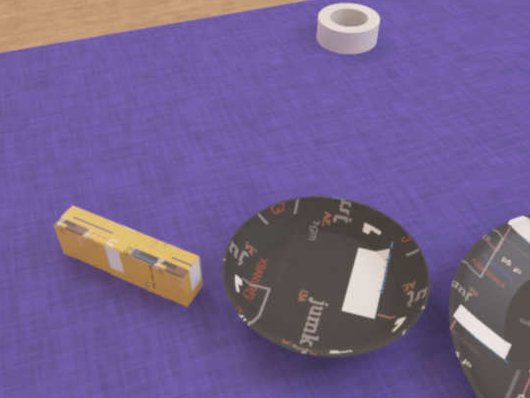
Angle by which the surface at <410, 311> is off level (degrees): 51
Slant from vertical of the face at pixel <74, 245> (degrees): 0
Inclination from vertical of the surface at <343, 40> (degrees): 0
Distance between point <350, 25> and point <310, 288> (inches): 11.6
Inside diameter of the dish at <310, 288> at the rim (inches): 4.1
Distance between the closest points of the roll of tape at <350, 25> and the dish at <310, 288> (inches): 7.7
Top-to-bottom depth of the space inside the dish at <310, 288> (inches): 0.6
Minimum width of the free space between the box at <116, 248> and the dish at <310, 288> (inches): 0.5
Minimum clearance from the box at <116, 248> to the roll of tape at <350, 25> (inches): 10.3
